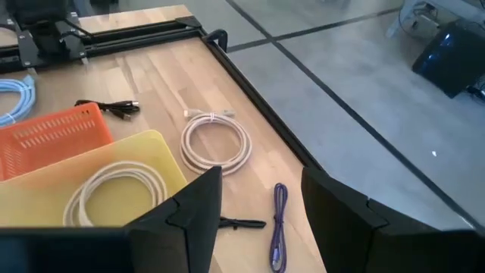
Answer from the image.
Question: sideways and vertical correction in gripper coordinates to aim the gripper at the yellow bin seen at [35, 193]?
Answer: 33.1 centimetres to the left; 16.4 centimetres down

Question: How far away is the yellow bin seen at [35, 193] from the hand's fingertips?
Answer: 43.4 centimetres

